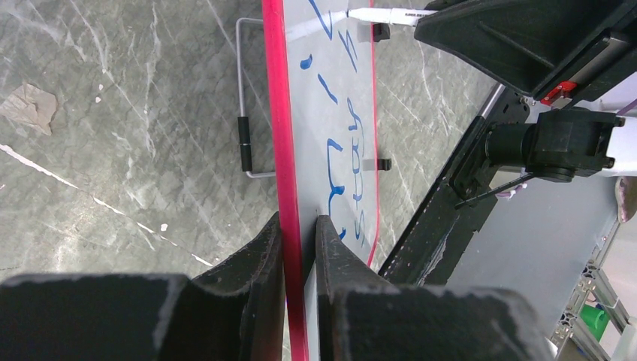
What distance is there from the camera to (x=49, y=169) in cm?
25.5

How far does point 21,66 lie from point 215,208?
184mm

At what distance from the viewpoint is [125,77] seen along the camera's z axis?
271mm

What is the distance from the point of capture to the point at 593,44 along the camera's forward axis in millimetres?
156

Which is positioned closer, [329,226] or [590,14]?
[329,226]

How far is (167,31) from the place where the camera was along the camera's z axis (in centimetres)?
28.2

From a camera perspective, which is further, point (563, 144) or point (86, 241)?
point (563, 144)

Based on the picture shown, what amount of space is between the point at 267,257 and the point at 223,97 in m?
0.253

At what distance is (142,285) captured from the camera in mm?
34

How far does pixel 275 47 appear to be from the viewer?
0.106 metres

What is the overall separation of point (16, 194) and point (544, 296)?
2.709 feet

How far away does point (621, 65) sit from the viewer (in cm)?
15.6

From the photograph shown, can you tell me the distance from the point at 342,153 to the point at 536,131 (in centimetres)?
33.9

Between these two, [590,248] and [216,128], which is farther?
[590,248]

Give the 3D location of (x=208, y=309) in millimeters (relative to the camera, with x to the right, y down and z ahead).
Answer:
(-15, 17, 43)

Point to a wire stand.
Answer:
(243, 144)

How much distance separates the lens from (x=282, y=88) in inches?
4.26

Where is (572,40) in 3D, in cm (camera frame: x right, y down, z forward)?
(13.4, -7.4, 16.8)
